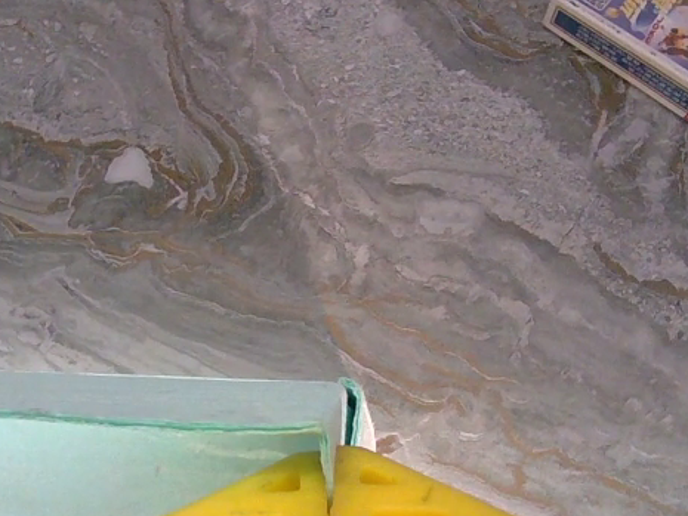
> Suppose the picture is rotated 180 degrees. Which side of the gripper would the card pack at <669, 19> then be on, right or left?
Left
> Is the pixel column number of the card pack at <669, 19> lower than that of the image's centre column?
No
